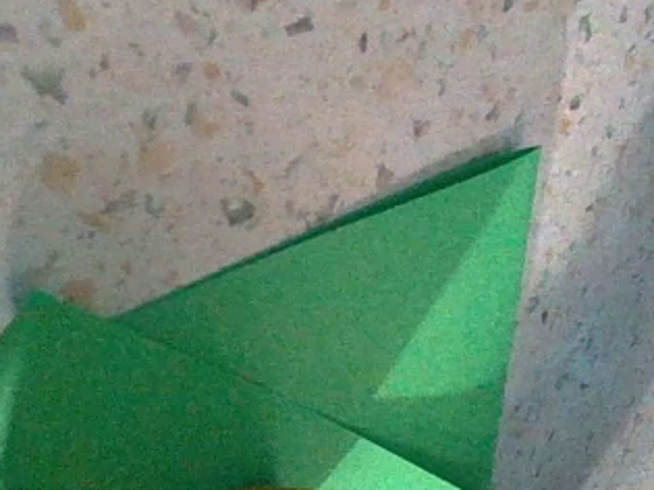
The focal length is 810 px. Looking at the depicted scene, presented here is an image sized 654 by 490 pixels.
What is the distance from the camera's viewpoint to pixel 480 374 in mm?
117

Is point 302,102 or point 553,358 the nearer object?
point 302,102

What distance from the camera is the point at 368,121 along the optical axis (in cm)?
8.5

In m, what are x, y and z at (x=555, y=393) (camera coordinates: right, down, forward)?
(0.041, 0.027, 0.149)

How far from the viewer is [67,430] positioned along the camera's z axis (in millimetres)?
67

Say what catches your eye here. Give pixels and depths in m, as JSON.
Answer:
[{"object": "paper", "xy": [283, 343], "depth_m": 0.085}]

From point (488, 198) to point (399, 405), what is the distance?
0.094 ft

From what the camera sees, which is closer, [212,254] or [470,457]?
[212,254]

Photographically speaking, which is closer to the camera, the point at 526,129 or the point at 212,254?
the point at 212,254

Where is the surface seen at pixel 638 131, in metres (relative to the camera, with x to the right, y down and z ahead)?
(0.052, -0.019, 0.140)

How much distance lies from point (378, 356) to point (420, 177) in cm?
2.2

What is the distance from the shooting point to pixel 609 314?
6.18 inches

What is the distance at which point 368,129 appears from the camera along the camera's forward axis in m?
0.086

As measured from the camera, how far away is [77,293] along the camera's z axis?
65mm

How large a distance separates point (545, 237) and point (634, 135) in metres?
0.028

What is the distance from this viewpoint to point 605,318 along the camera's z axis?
0.155 meters

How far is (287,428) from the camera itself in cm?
8.8
